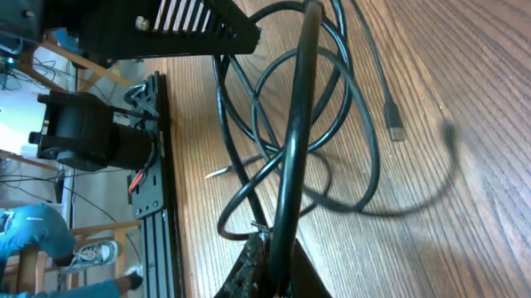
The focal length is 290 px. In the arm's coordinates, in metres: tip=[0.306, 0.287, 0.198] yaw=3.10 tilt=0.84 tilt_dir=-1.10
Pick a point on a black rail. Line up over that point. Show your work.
Black rail: pixel (155, 253)
Spot straight below the gripper: (389, 236)
Error right in the picture ≈ -0.310 m
Error up in the picture ≈ -0.029 m
Picture right, in the arm's axes = (cos(yaw), sin(yaw)) = (cos(3.10), sin(3.10)) = (-0.999, 0.042)
Picture up, in the arm's axes = (-sin(yaw), cos(yaw)) = (-0.042, -0.999)
Move = error right × picture right + error up × picture up = -0.310 × (-0.999, 0.042) + (-0.029) × (-0.042, -0.999) = (0.311, 0.016) m
New position = tip + move = (0.306, 0.287) + (0.311, 0.016) = (0.617, 0.303) m
Length of the move = √(0.311² + 0.016²) = 0.311 m
Lined up to begin with (within 0.02 m)? 0.311 ≥ 0.02, so no
